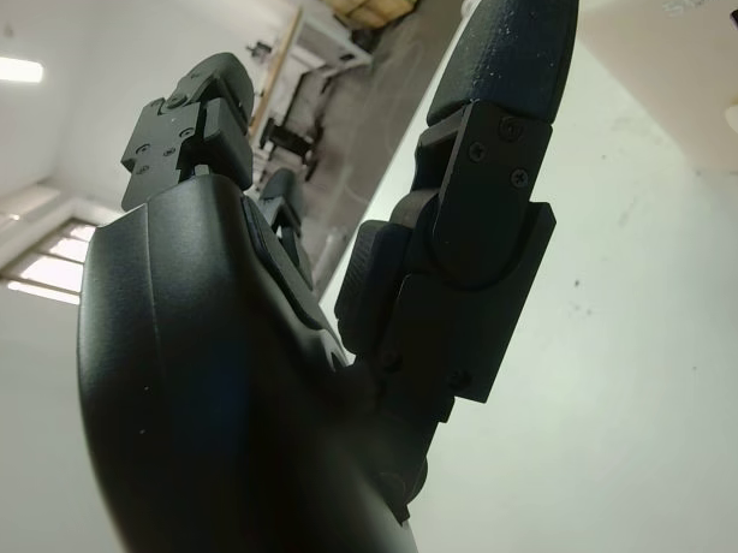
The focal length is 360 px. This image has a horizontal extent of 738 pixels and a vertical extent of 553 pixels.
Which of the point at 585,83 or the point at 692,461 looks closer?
the point at 692,461

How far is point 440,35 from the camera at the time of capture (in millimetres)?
2016

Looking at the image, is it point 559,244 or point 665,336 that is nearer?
point 665,336

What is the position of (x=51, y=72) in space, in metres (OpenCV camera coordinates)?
(-2.862, -1.836, 3.007)

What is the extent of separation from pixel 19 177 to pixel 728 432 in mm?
4892

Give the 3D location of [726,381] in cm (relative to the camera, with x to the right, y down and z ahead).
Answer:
(19.3, 5.7, 19.6)

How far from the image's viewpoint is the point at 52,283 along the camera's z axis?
3.182 metres

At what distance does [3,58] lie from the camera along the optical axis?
2.582 metres

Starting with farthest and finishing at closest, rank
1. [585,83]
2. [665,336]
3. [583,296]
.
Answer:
[585,83] > [583,296] > [665,336]

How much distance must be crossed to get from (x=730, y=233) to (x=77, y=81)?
4.678m

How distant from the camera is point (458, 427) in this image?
35.0cm

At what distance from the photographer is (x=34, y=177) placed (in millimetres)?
3444

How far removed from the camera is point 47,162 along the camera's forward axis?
3.490 metres

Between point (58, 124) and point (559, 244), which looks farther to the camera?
point (58, 124)

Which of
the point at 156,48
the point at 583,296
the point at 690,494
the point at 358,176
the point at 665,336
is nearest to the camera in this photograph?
the point at 690,494

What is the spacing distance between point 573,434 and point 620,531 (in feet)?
0.193

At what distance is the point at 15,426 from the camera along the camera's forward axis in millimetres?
1919

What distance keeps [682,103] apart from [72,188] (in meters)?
4.912

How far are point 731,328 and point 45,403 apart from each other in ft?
9.584

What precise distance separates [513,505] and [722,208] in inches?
9.76

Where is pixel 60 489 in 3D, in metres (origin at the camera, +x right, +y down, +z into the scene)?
(-1.580, 1.095, 1.744)

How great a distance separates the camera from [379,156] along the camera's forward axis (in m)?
2.210

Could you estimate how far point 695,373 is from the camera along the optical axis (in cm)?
21.0
